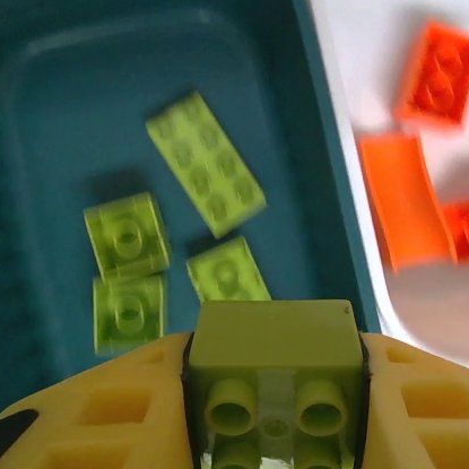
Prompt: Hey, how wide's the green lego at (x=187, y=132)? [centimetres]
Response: 3.2

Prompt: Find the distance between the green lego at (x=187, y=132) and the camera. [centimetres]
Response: 22.0

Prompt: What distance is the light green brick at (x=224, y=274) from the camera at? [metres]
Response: 0.218

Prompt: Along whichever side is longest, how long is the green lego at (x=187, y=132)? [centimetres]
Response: 6.9

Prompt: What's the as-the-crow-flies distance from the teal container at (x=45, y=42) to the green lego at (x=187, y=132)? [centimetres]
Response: 8.2

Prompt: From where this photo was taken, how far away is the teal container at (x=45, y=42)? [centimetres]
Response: 21.5

